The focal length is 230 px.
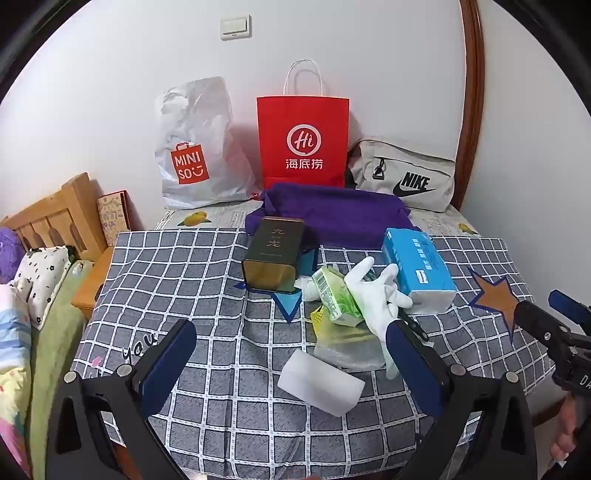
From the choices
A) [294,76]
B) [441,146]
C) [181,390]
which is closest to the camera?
[181,390]

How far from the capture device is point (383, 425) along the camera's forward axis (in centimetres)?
18.5

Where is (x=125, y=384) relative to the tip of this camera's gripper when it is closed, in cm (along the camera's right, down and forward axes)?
(-5.6, 0.8, -7.8)

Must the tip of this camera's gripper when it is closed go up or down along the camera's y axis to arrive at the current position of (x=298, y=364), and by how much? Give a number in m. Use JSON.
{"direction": "down", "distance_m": 0.070}

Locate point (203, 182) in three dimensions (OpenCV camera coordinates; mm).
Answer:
(-210, -176, 493)

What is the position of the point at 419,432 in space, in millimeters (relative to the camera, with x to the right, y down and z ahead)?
(146, 200, 168)

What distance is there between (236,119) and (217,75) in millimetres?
163

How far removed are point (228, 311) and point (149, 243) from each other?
0.268 m

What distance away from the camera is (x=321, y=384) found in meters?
0.190

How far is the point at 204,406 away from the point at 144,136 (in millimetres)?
787

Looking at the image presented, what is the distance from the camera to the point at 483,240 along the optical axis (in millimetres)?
435

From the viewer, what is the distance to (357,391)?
18.2 cm

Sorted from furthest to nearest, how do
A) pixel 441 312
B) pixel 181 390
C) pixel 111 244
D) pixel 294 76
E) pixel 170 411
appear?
pixel 111 244
pixel 294 76
pixel 441 312
pixel 181 390
pixel 170 411

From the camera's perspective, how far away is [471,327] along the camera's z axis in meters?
0.256

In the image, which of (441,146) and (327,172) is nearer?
(327,172)

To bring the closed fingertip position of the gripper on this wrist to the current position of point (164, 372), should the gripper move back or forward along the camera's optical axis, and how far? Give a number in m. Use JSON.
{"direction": "back", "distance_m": 0.062}

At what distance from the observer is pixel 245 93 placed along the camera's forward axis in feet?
1.731

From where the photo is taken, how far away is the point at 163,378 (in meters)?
0.067

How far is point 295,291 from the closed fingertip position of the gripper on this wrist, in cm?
22.1

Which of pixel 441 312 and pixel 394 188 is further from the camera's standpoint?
pixel 394 188

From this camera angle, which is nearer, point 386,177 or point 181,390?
point 181,390

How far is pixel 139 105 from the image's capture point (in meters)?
0.495

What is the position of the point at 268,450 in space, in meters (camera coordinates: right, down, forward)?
(-0.024, 0.203, 0.172)

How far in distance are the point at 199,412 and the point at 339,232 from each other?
369 mm

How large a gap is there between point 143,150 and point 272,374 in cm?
78.8

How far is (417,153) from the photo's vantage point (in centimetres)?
53.0

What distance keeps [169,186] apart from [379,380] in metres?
0.600
